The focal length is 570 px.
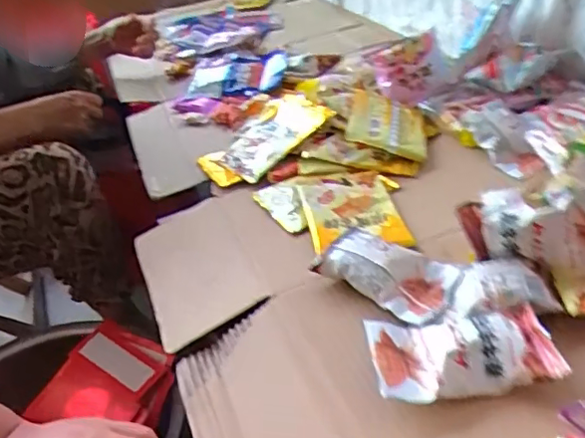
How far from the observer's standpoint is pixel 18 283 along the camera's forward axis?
1.37 meters

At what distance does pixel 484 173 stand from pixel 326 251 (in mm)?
263

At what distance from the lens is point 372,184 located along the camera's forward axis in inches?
27.28

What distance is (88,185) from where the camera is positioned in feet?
2.99

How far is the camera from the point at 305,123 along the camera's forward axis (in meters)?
0.80

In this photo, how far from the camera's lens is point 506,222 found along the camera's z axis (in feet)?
1.66

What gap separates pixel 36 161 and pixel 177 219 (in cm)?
28.9

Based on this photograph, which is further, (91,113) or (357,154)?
(91,113)

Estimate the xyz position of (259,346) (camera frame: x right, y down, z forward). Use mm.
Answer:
(-30, 118, 528)

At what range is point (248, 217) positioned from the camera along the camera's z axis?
691 mm

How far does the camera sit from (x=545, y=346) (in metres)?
0.44

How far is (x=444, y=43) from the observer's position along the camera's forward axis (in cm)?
110.4

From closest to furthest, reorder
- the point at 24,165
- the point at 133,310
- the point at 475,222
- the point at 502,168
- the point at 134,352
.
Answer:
1. the point at 475,222
2. the point at 502,168
3. the point at 24,165
4. the point at 134,352
5. the point at 133,310

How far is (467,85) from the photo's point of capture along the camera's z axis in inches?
31.65

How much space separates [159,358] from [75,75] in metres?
0.64

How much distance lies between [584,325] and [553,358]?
6.3 centimetres

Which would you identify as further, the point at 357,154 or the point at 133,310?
the point at 133,310

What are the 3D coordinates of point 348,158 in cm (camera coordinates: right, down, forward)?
(7.2, -7.8, 74.3)

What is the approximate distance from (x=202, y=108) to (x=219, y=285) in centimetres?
41.9

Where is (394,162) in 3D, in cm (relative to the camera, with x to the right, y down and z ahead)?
(13.0, -7.2, 73.2)

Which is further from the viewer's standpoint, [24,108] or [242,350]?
[24,108]

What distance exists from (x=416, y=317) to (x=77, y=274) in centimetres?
66.4

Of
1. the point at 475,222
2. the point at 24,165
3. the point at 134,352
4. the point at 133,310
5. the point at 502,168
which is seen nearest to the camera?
the point at 475,222
